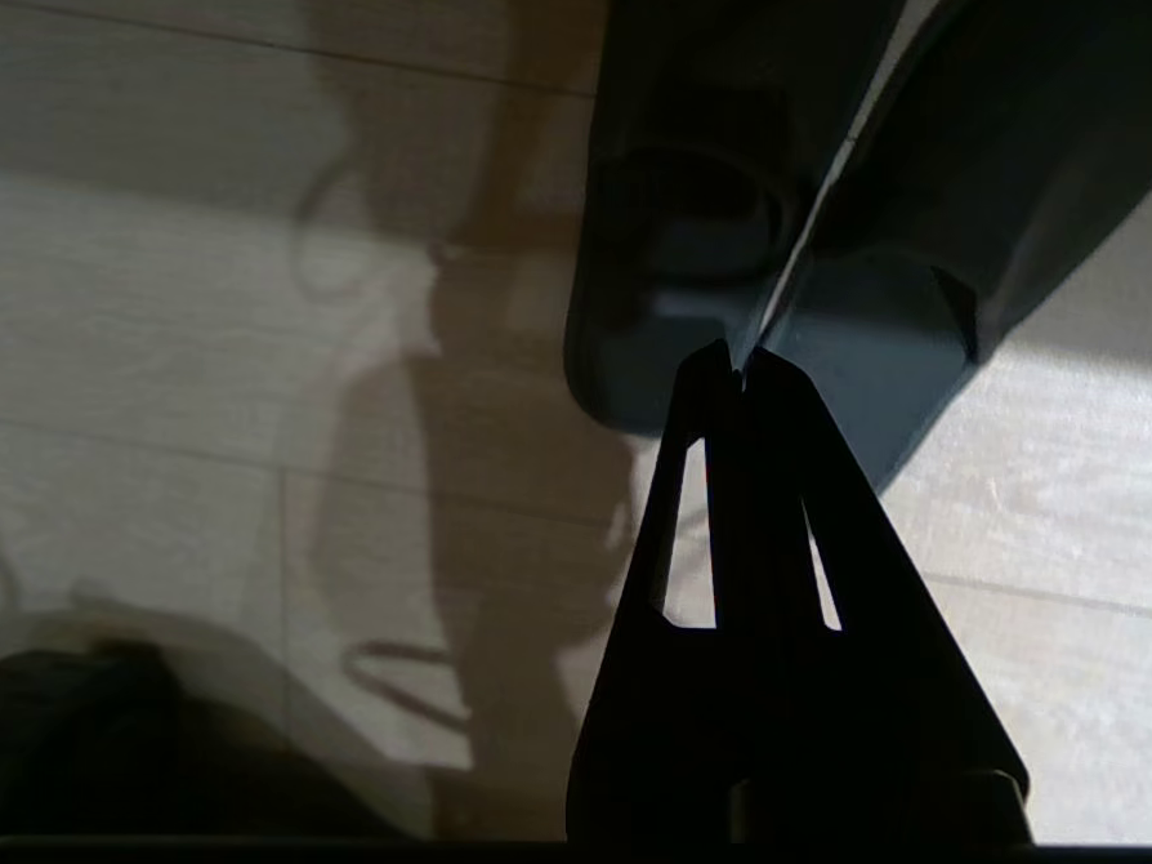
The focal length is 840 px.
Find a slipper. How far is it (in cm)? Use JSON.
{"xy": [1041, 98], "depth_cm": 29.0}
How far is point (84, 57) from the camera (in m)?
0.347
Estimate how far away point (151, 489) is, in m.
0.420
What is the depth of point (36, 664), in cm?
40.1
